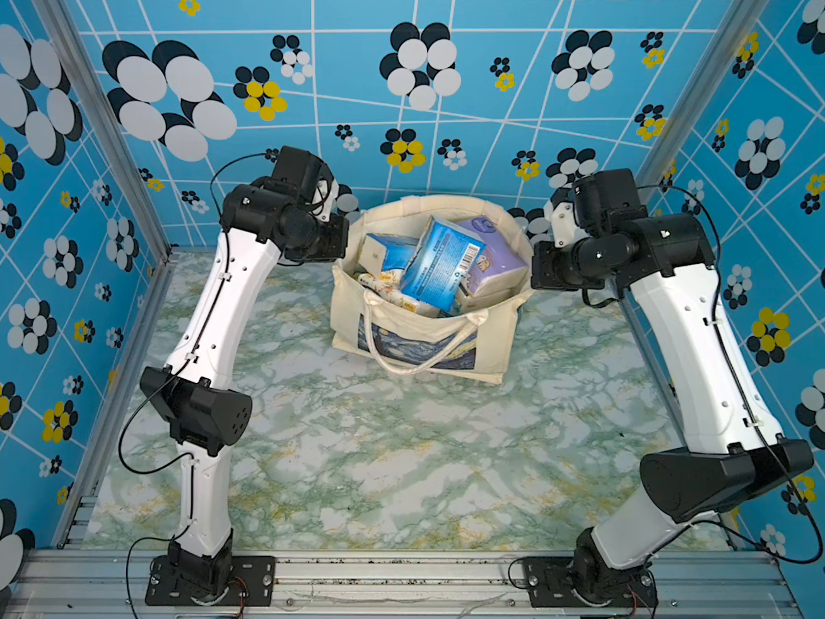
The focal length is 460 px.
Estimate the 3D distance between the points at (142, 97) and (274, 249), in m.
0.628
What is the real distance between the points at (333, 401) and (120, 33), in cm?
80.6
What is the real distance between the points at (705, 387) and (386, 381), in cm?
62.2
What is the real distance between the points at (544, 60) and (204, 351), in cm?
83.1
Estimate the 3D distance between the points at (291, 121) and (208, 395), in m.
0.694
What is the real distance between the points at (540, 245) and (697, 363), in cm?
25.5
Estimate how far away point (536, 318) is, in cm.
109.3
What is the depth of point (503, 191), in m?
1.119
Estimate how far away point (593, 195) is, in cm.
56.2
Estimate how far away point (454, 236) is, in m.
0.729
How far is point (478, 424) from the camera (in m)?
0.927
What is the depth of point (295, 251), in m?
0.667
